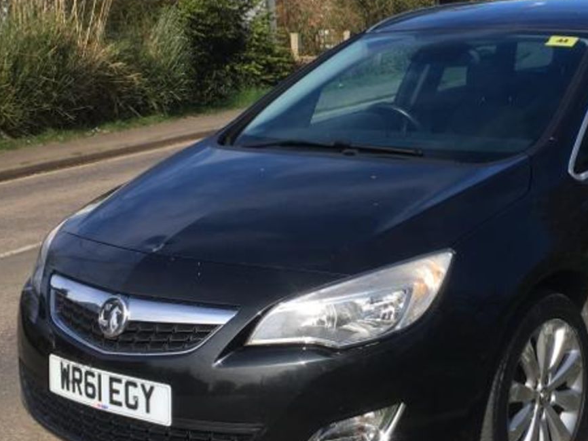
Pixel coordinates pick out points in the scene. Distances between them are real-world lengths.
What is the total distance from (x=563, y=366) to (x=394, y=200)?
862 mm

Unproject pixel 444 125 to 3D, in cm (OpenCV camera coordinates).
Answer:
(60, -38, 420)

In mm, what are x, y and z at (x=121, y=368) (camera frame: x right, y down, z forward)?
(-528, 457, 3312)

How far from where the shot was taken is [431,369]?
3155mm

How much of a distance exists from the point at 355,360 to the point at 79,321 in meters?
0.98

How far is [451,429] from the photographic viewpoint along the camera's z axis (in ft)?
10.7

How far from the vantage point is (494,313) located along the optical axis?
10.8ft

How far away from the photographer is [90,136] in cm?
1685

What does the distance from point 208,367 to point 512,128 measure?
159cm

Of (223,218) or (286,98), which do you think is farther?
(286,98)

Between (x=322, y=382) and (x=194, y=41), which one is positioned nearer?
(x=322, y=382)

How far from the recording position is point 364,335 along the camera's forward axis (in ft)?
10.2

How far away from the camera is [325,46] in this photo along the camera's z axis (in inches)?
1172

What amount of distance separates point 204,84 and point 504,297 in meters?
18.2

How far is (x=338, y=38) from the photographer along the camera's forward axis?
1221 inches

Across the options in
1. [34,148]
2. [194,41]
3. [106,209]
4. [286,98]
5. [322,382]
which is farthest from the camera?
[194,41]

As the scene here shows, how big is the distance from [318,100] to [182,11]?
16304 millimetres

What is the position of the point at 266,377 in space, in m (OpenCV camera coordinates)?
(-0.08, 0.46, 3.09)

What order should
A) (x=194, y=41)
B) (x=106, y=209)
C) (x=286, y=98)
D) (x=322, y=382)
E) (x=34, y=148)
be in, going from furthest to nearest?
(x=194, y=41) → (x=34, y=148) → (x=286, y=98) → (x=106, y=209) → (x=322, y=382)

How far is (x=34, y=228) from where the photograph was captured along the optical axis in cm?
948

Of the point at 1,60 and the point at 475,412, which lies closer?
the point at 475,412

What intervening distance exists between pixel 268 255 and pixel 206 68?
18.2 meters

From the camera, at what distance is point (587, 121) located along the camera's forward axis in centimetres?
398
